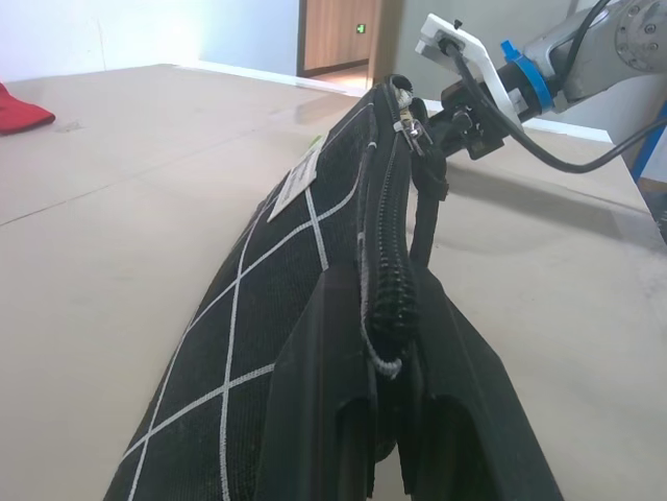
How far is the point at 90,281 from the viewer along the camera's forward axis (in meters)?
0.217

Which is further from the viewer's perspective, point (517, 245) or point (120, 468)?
point (517, 245)

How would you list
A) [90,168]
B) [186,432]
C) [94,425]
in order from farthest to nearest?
[90,168]
[94,425]
[186,432]

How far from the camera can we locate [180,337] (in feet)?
0.608

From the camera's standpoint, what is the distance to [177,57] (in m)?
0.859

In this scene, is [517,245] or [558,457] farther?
[517,245]

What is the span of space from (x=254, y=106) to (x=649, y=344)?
19.56 inches

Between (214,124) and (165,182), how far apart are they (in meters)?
0.170

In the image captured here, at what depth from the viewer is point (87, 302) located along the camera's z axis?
0.204 metres

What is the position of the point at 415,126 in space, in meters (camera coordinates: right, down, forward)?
(0.024, -0.037, 0.124)

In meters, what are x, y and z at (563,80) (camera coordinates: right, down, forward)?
(0.160, -0.118, 0.288)

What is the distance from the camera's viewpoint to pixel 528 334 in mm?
198

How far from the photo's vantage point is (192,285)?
0.220 m

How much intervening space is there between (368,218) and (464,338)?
1.27 inches

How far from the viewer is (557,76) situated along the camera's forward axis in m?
0.287

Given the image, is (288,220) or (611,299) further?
(611,299)

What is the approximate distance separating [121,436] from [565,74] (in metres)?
0.333

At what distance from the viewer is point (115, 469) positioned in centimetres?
13.5

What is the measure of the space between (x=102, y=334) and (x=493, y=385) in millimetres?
182

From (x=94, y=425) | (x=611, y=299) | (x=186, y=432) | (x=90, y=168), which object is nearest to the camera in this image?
(x=186, y=432)

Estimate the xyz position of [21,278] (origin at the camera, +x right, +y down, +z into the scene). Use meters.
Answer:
(-0.164, 0.015, 0.214)

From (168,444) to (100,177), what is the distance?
0.272m

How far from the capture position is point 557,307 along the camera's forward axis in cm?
21.8
